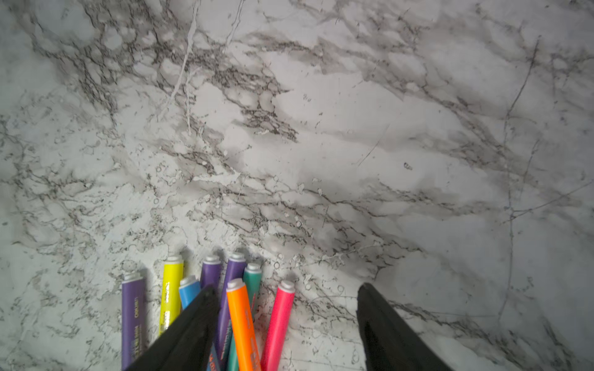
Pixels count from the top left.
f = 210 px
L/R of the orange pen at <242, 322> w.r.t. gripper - left
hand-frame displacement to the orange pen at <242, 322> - left by 1.5 inches, down by 3.0 inches, forward by 1.4 inches
